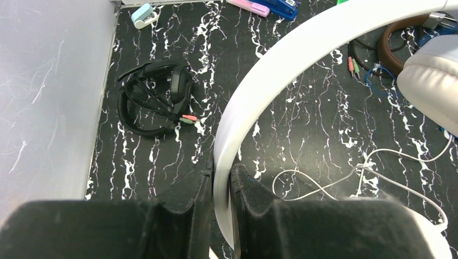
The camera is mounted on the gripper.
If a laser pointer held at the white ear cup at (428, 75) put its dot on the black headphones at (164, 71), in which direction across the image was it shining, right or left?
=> left
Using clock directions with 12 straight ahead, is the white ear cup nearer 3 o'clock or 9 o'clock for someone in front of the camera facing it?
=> 9 o'clock
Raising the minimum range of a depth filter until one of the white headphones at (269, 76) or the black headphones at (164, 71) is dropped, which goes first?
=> the white headphones
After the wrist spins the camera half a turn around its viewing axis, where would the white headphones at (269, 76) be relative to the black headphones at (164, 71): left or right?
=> left
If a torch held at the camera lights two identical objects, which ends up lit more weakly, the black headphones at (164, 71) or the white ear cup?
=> the black headphones
